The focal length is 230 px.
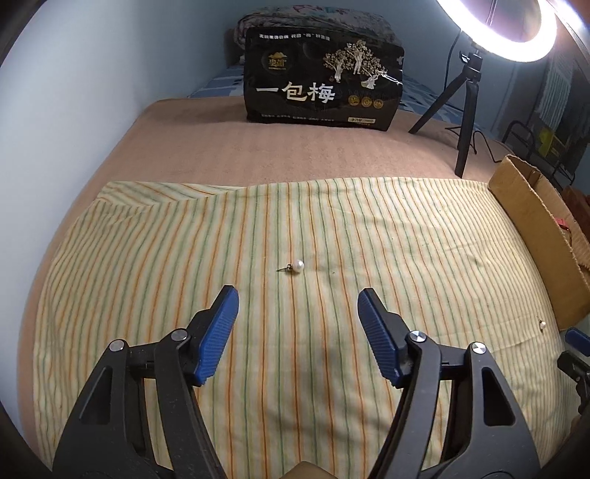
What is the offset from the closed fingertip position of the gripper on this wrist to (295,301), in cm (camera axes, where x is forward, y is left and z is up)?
(0.9, 0.0, -0.9)

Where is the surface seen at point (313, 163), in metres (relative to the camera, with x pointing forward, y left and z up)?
(0.242, -0.019, 0.076)

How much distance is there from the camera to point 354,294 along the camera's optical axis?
14.5cm

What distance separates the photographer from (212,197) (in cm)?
19.0

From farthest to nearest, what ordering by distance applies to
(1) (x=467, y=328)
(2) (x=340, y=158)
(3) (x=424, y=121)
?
(3) (x=424, y=121)
(2) (x=340, y=158)
(1) (x=467, y=328)

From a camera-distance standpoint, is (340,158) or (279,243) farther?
(340,158)

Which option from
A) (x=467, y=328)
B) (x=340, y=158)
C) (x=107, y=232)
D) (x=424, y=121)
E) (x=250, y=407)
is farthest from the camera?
(x=424, y=121)

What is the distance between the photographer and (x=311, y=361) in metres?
0.115

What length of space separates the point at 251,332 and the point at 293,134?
0.832 ft

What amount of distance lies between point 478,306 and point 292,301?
6.08 inches

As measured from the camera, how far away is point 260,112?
0.299m

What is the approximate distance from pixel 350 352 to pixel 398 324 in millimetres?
53

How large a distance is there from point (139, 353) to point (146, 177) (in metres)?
0.216

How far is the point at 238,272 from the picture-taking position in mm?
148

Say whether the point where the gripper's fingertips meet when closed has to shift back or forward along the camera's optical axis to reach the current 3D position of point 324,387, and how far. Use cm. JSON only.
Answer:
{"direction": "back", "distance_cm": 2.5}

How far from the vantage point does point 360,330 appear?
0.129 metres

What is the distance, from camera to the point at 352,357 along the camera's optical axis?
11.7 cm

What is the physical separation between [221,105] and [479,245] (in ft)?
1.435

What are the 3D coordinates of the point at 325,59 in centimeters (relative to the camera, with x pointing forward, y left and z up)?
(24.7, -4.1, 24.1)

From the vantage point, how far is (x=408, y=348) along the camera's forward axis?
0.067 m

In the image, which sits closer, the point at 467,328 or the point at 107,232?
the point at 467,328

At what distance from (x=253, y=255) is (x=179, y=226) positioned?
2.74 inches

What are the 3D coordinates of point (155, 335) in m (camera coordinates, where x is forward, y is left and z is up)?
(0.112, 0.088, -0.065)

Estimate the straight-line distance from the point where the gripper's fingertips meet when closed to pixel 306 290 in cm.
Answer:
1.6

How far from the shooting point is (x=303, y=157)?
25.1 centimetres

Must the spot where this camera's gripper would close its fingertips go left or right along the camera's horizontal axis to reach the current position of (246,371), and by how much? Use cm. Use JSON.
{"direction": "left", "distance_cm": 2.7}

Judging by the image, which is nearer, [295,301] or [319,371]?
[319,371]
